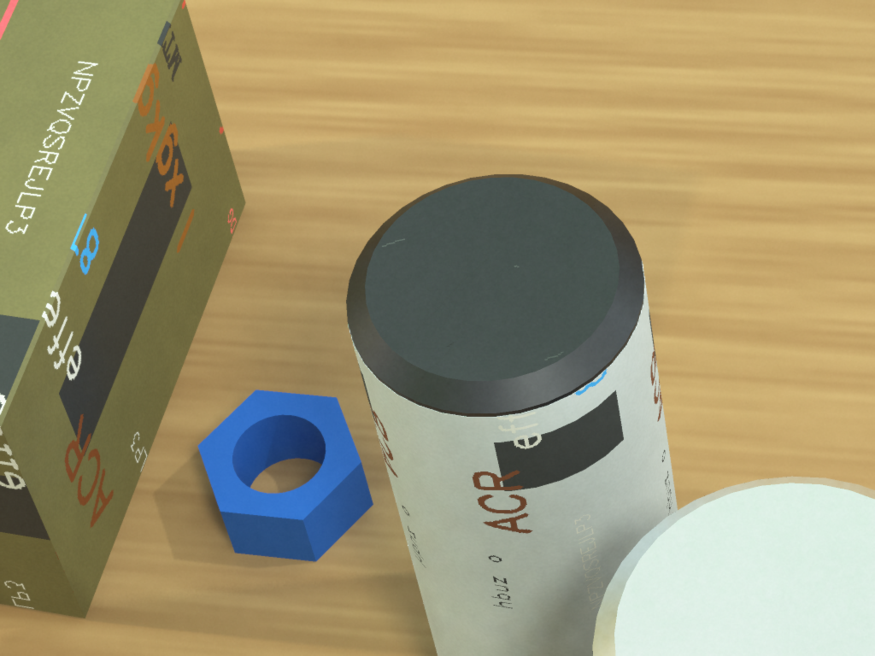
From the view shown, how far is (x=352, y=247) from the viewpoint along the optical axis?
729 millimetres

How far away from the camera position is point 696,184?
0.726 meters

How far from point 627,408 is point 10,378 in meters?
0.139

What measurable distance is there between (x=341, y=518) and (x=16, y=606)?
7.4cm

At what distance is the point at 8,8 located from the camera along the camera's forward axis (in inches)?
27.00

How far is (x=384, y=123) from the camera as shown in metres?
0.750

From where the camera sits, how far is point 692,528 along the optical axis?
52.5 cm

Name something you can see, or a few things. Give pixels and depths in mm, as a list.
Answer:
- nut (274, 441): 689 mm

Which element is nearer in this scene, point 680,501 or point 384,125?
point 680,501

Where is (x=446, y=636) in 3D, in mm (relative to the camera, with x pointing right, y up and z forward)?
(2, -61, 613)

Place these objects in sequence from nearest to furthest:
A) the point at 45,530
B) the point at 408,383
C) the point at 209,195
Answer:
the point at 408,383 < the point at 45,530 < the point at 209,195

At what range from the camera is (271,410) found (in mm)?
683

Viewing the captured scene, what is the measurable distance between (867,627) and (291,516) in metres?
0.186

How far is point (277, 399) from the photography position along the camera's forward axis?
684 mm

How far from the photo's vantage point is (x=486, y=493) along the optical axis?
555 millimetres

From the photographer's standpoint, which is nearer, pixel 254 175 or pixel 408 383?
pixel 408 383

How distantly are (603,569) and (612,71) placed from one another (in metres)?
0.200

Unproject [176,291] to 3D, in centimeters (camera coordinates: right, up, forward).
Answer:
(-5.9, 0.8, 70.3)
